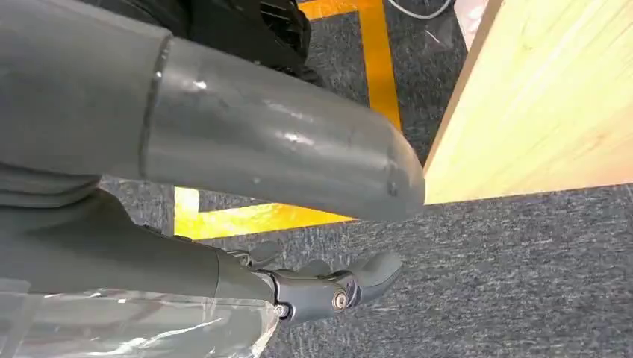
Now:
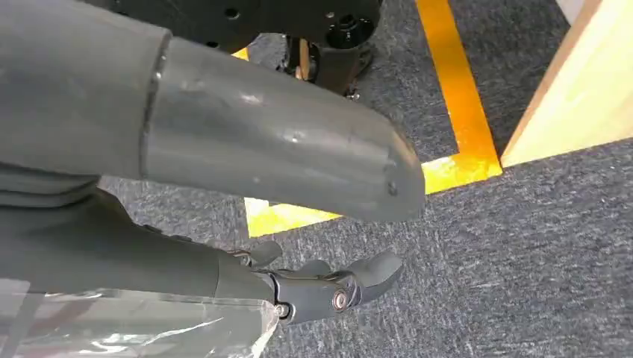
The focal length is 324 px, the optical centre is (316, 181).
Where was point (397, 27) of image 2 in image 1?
[343, 63]
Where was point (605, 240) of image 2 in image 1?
[481, 279]
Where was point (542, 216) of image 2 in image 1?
[437, 253]
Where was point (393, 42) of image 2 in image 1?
[337, 76]
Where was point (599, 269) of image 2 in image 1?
[474, 303]
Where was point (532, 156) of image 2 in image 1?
[437, 200]
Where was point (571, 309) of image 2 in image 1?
[447, 336]
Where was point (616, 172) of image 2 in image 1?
[497, 223]
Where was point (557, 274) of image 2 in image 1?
[442, 304]
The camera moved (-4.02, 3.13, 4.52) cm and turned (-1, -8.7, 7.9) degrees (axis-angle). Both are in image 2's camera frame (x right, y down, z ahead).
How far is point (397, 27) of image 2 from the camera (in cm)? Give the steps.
Match in image 1: (343, 63)
Lens distortion: small
Corrected for the turn = (343, 63) rotated by (1, 8.7, -7.9) degrees = (376, 48)
Disparity in x = 376 - 397 = -21 px
Pixels from centre = 376 - 316 = 60 px
Depth = (focal length * move right - pixels from centre * move ahead) / disparity = (324 * (-4.02) - 60 * 4.52) / (-21) = (-1302.48 - 271.2) / (-21) = -1573.68 / (-21) = 74.9 cm
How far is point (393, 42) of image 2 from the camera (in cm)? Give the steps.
Match in image 1: (337, 76)
Lens distortion: small
Corrected for the turn = (337, 76) rotated by (1, 8.7, -7.9) degrees = (372, 62)
Disparity in x = 372 - 393 = -21 px
Pixels from centre = 372 - 316 = 56 px
Depth = (focal length * move right - pixels from centre * move ahead) / disparity = (324 * (-4.02) - 56 * 4.52) / (-21) = (-1302.48 - 253.12) / (-21) = -1555.6 / (-21) = 74.1 cm
